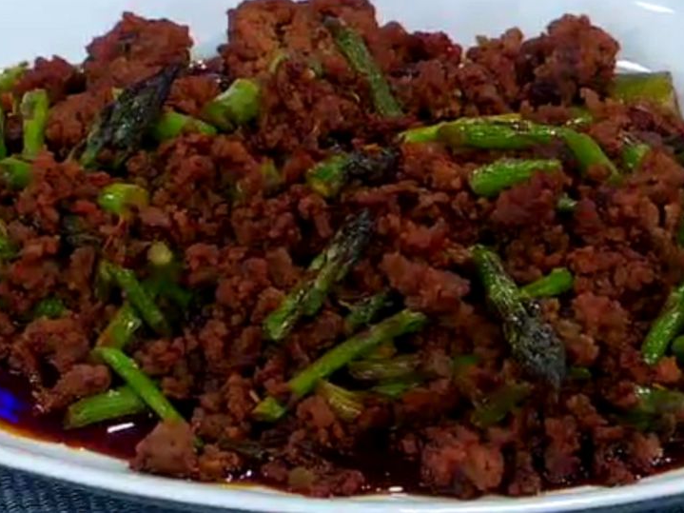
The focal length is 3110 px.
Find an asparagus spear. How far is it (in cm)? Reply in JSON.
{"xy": [515, 138], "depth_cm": 81.3}
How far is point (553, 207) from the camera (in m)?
0.785
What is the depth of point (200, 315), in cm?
78.2
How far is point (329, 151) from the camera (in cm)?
81.2
